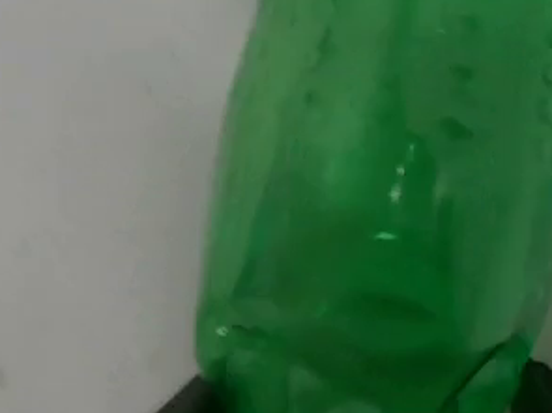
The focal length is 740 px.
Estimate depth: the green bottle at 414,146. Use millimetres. It's about 103 mm away.
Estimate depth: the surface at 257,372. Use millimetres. It's about 114 mm away.
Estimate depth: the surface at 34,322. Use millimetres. It's about 194 mm away.
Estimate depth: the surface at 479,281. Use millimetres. It's about 107 mm away.
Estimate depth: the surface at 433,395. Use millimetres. It's about 109 mm away.
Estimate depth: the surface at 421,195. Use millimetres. It's about 103 mm away.
